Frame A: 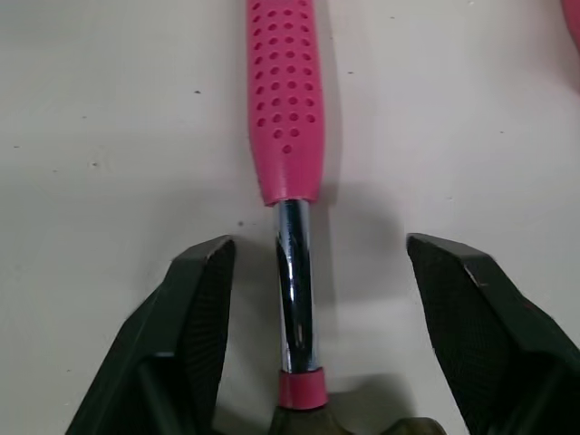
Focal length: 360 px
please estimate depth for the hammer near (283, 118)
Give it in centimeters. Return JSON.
{"result_cm": 9.8}
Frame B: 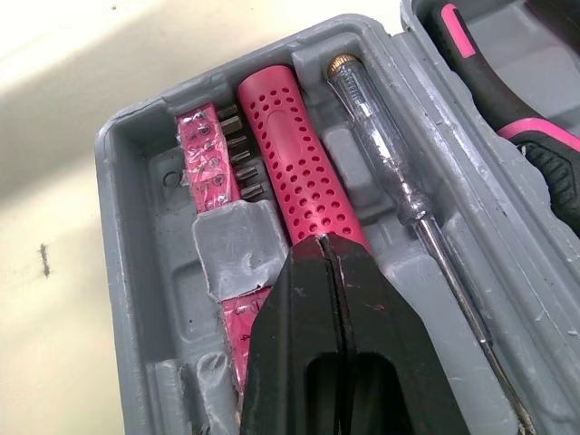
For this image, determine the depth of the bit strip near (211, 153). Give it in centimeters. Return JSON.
{"result_cm": 12.9}
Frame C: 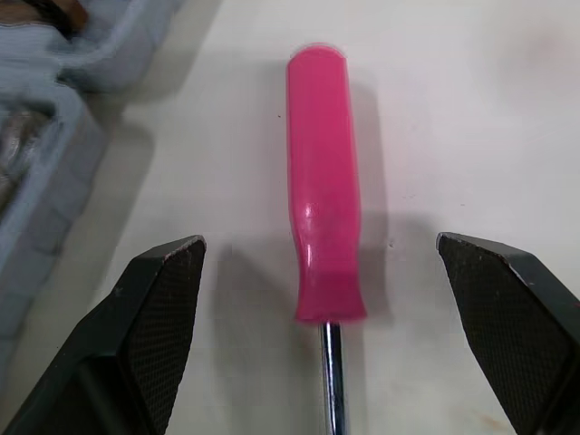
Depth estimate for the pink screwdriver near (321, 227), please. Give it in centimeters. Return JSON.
{"result_cm": 9.5}
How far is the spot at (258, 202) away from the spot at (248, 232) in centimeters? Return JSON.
{"result_cm": 1.1}
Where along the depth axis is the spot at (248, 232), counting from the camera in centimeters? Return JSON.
{"result_cm": 11.3}
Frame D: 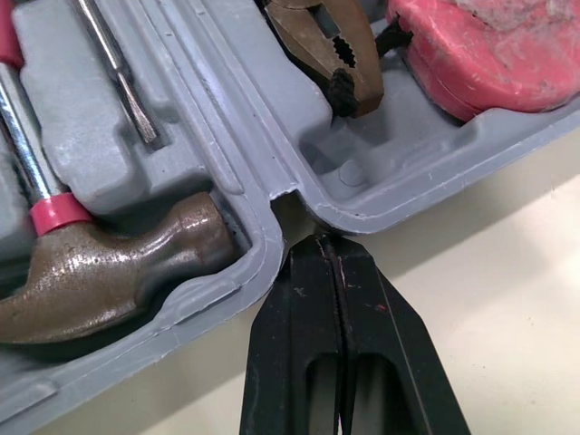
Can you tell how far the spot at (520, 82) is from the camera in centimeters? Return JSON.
{"result_cm": 8.8}
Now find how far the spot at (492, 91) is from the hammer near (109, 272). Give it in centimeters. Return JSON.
{"result_cm": 10.3}
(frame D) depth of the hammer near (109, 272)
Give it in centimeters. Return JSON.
{"result_cm": 7.9}
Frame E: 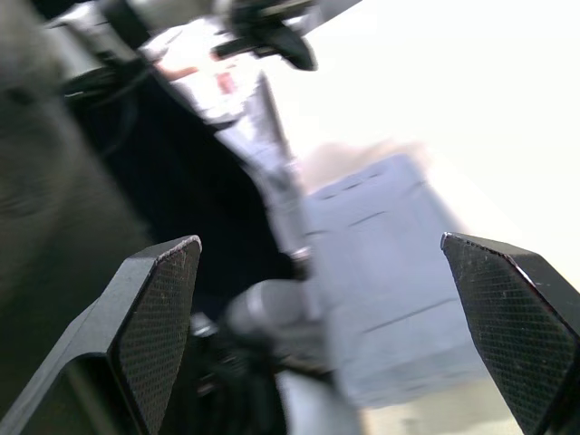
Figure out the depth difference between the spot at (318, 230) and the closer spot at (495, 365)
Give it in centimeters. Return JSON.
{"result_cm": 25.2}
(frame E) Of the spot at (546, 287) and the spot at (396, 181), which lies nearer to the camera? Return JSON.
{"result": "spot at (546, 287)"}
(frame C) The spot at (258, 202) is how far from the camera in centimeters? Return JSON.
{"result_cm": 11.7}
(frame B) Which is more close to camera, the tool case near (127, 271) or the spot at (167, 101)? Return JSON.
{"result": "tool case near (127, 271)"}
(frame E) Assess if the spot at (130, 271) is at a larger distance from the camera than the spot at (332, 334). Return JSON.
{"result": false}
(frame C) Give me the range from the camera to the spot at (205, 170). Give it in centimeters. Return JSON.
{"result_cm": 12.1}
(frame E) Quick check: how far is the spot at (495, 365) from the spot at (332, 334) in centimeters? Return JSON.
{"result_cm": 20.1}
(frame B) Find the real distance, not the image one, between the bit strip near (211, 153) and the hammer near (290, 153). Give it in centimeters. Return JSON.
{"result_cm": 3.1}
